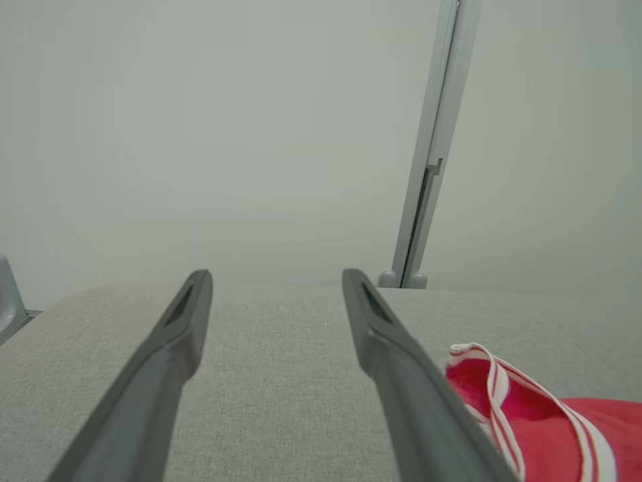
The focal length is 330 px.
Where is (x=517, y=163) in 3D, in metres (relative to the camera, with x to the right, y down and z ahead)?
(0.417, -0.165, 0.733)

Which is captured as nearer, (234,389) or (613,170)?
(234,389)

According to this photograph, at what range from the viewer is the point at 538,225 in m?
0.785

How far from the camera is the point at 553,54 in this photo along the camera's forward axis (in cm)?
66.3

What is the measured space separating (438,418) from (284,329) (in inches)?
11.95

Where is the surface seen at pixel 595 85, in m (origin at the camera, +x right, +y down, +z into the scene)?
(0.542, -0.308, 0.685)

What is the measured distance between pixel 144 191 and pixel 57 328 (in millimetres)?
436

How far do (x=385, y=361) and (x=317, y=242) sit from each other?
2.301 feet

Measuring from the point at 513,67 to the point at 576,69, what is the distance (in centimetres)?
12.4

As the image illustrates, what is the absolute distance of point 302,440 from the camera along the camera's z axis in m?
0.229

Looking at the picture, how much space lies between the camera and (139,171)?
2.250 ft

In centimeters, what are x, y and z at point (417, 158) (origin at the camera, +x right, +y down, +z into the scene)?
(20.6, -17.7, 72.7)

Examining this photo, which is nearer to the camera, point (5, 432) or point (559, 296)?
point (5, 432)

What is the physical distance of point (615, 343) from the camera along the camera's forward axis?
38.9cm

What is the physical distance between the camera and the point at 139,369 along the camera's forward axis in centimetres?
6.4

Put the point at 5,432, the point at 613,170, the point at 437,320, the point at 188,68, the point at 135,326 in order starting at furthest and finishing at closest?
the point at 613,170 > the point at 188,68 > the point at 437,320 > the point at 135,326 > the point at 5,432

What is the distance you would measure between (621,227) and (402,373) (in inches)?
38.93

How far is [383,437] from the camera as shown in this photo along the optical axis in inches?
9.32

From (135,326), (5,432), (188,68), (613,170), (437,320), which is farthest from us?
(613,170)

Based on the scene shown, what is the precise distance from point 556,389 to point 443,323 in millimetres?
119

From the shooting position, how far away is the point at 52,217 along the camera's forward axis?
703 millimetres

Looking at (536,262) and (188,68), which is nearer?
(188,68)

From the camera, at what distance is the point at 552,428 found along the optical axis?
0.694 feet
